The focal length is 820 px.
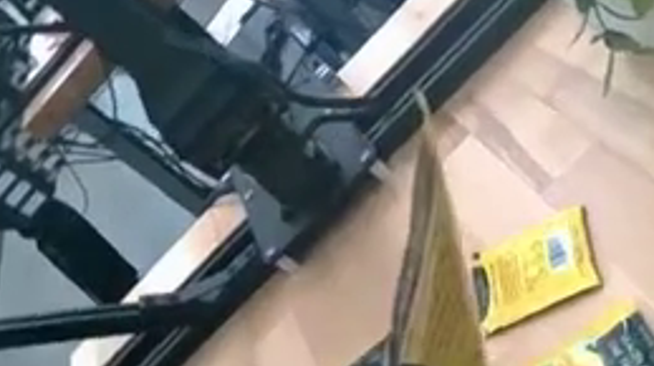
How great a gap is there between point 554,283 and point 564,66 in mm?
190

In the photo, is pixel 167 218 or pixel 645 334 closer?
pixel 645 334

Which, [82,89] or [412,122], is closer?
[412,122]

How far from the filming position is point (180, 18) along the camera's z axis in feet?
1.945

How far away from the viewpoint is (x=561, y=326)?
0.436m

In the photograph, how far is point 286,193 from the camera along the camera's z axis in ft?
2.179

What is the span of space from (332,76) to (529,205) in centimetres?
34.1

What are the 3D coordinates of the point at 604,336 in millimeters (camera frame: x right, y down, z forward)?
(140, 78, 408)

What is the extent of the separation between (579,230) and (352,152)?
238mm

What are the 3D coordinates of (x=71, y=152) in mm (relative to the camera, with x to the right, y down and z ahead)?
(-634, -72, 2054)

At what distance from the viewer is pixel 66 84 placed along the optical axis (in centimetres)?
192.5

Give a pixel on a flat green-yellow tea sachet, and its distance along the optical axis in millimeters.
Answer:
(440,286), 127 millimeters

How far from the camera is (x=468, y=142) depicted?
1.991 feet

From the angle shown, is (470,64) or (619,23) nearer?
(619,23)

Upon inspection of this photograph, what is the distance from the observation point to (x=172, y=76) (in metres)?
0.587

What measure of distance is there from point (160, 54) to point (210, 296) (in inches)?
8.53

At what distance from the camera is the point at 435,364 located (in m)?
0.119

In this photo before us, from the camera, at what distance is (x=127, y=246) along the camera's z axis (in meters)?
2.885
